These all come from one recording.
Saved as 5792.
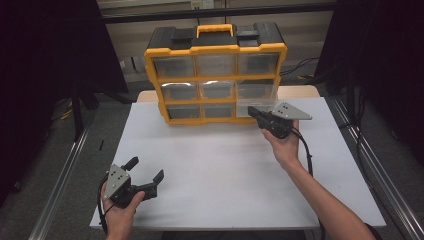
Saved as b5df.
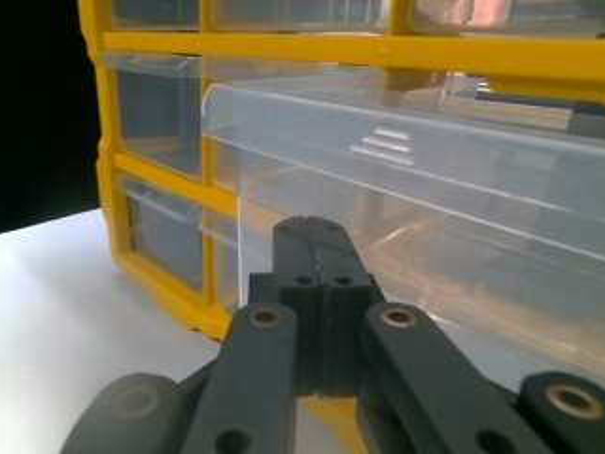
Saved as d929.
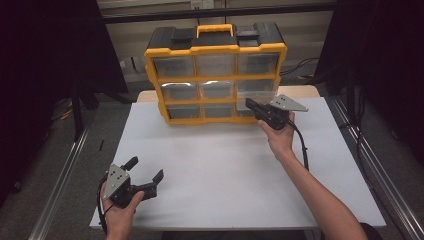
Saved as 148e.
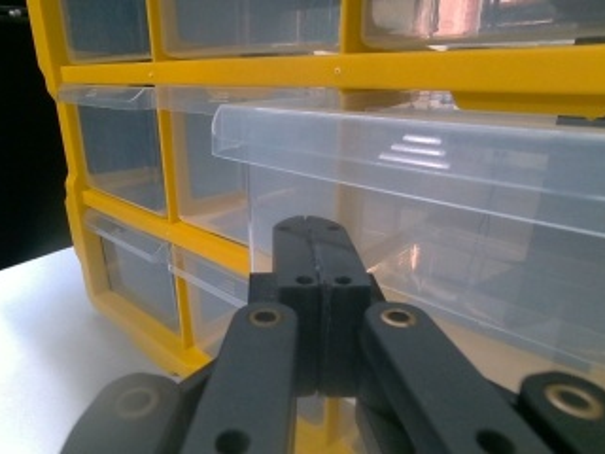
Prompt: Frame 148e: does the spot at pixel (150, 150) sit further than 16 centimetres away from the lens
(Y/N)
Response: Y

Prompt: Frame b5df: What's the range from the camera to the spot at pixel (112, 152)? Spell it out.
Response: thirty-four centimetres

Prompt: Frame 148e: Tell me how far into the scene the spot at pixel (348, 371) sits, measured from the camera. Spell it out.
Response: nine centimetres

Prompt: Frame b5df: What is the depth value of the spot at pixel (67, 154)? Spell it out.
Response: eighty-four centimetres

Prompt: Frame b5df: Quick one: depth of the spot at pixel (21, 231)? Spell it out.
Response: forty-six centimetres

